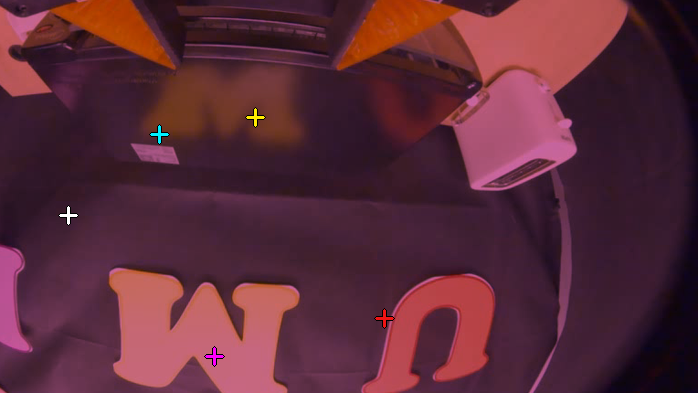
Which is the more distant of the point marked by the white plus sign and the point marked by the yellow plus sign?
the point marked by the white plus sign
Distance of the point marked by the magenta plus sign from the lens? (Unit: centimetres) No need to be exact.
~43 cm
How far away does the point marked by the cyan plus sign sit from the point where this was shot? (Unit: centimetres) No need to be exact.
~23 cm
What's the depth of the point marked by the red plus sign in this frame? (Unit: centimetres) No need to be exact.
~52 cm
